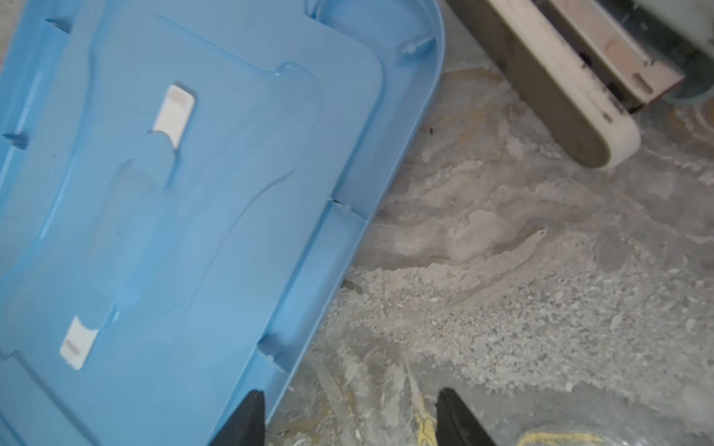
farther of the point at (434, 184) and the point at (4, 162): point at (4, 162)
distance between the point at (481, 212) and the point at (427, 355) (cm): 6
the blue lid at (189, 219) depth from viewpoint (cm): 17
